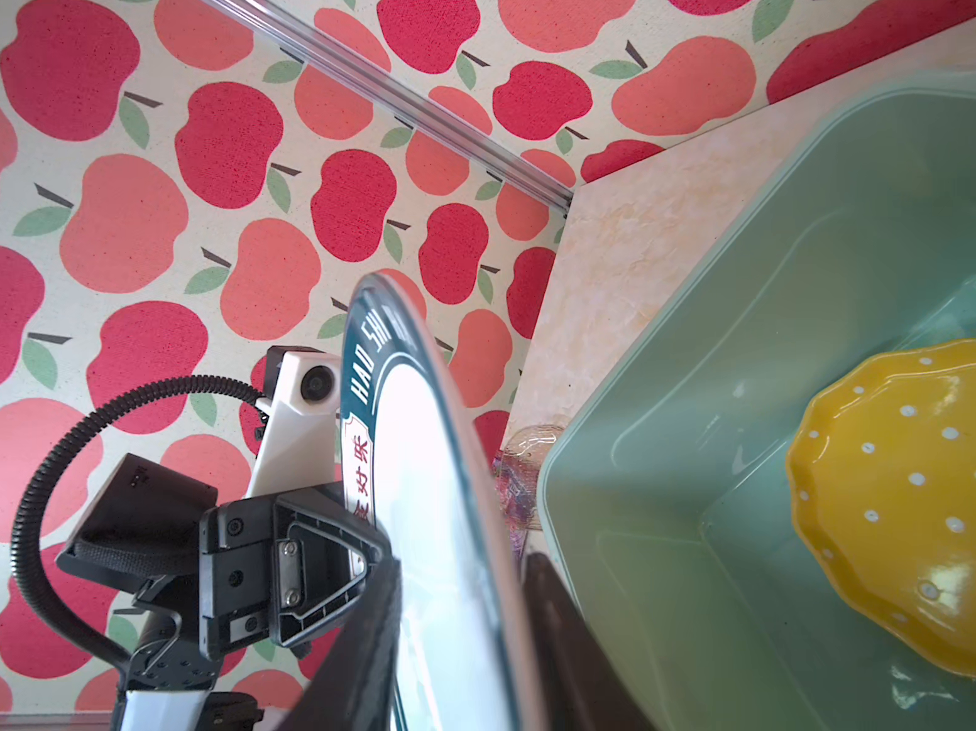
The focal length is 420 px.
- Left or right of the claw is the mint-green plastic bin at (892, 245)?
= right
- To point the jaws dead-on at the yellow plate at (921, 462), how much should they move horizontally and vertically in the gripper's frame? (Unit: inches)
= 12.8 to the right, then 4.7 down
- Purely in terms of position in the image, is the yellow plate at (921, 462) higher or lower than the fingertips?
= higher
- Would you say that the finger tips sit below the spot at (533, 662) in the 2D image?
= no
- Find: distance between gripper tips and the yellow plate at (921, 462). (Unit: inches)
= 15.1
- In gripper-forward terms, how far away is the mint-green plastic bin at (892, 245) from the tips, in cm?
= 22.4
